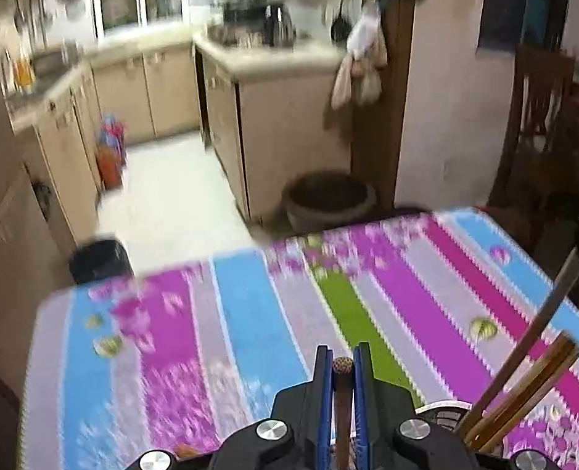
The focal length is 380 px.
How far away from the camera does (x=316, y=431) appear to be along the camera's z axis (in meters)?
0.087

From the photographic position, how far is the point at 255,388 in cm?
40.1

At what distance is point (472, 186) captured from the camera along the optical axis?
1.779 metres

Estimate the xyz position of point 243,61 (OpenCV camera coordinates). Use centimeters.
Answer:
(-21.3, -73.7, 149.4)

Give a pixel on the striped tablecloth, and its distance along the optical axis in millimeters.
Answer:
(404, 292), 503 millimeters

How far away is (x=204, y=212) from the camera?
2027 millimetres

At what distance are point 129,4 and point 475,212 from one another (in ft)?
10.546

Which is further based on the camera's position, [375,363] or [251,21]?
[251,21]

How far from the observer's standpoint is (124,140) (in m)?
2.722

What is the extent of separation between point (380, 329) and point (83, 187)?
1873 millimetres

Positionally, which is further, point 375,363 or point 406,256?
point 406,256

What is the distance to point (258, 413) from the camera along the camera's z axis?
0.376 m

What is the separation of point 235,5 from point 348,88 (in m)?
0.944

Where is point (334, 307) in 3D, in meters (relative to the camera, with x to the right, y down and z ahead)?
(0.058, 0.095, 0.490)

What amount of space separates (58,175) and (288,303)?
4.632 feet

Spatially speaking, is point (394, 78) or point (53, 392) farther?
point (394, 78)

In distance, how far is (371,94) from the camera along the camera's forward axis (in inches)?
53.90

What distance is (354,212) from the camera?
1.492m

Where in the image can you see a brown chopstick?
(342, 428)
